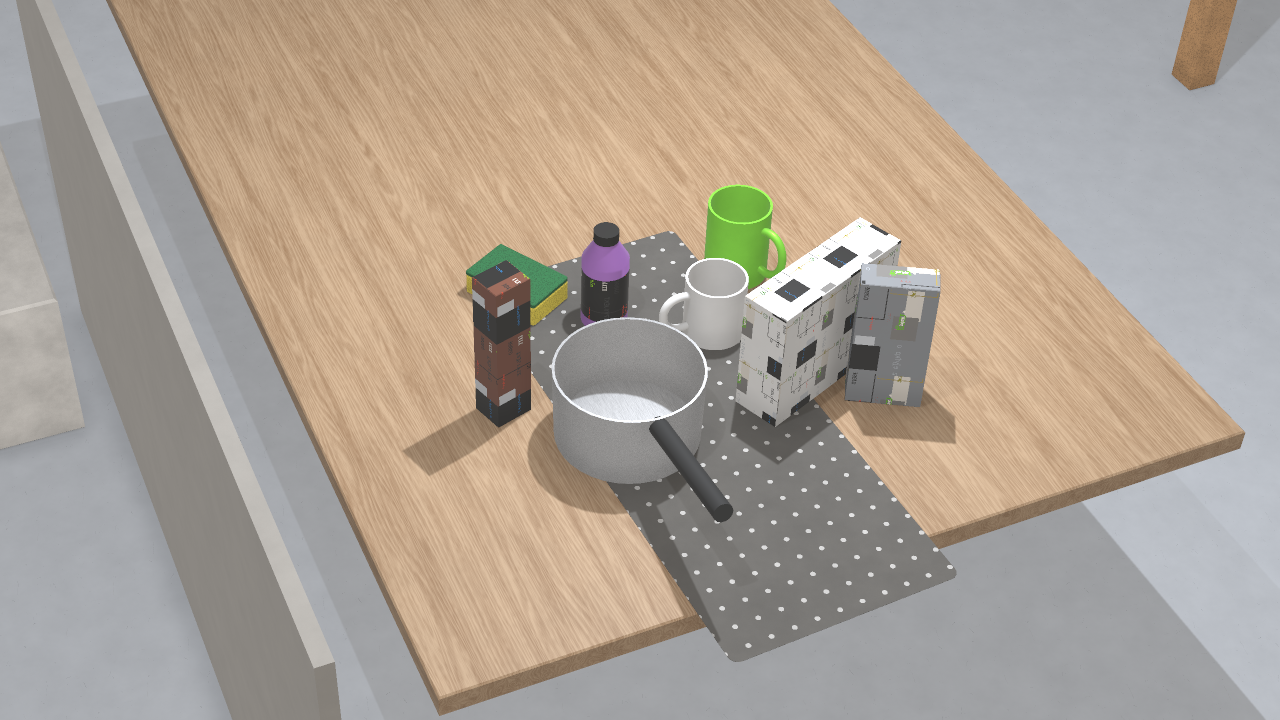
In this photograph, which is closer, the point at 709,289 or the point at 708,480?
the point at 708,480

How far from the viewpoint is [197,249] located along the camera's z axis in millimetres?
3404

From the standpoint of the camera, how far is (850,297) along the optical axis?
2175 millimetres

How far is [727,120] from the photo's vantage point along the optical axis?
2638 mm

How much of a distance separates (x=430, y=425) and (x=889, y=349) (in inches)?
20.46

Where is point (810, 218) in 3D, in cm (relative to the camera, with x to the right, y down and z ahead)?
(21.7, -18.0, 248.3)

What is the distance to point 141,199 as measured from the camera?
3.503 meters

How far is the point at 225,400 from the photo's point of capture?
10.248 feet

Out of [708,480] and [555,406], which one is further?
[555,406]

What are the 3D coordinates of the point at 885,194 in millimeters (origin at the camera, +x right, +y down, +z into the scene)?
(318, -214, 2526)

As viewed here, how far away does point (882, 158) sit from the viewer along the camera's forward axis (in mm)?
2585

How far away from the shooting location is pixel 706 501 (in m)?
1.946

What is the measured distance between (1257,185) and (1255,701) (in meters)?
1.248

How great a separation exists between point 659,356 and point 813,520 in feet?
0.875

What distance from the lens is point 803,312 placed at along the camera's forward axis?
2.108 m

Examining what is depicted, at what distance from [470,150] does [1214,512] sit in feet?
4.266

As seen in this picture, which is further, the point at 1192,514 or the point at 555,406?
the point at 1192,514
